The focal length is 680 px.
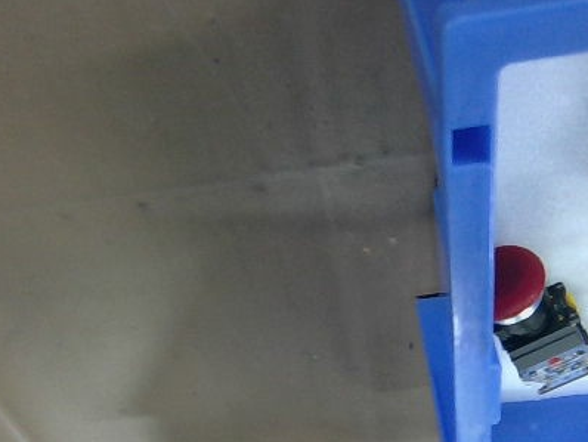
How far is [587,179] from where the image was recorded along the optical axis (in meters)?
0.330

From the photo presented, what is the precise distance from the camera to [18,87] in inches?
12.91

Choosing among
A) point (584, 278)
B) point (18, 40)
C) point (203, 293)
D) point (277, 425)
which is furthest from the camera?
point (277, 425)

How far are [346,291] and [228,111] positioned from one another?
130 millimetres

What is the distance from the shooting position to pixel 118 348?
1.391 ft

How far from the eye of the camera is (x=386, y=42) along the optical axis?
12.46 inches

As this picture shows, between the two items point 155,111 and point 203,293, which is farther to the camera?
point 203,293

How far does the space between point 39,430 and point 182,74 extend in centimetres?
28.5

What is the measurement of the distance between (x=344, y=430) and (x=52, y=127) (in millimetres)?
279

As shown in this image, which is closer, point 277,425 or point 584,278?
point 584,278

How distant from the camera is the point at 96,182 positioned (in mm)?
358

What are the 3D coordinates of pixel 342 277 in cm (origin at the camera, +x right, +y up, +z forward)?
(2.8, -3.3, 39.3)

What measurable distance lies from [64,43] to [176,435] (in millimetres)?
279

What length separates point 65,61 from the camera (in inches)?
12.64

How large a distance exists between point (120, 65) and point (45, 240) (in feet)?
0.375

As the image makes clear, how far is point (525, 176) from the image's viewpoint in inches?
13.01

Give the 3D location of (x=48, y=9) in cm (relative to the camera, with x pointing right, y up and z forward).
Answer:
(-10.8, 9.2, 30.7)

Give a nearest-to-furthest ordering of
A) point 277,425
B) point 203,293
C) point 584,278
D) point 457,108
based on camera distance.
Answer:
point 457,108, point 584,278, point 203,293, point 277,425

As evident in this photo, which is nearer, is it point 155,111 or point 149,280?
point 155,111

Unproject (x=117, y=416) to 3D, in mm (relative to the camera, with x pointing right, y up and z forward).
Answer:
(-121, -133, 460)

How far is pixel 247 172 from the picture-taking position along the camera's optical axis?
1.162ft

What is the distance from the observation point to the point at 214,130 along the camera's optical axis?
341 mm

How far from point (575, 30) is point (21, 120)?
0.260 meters
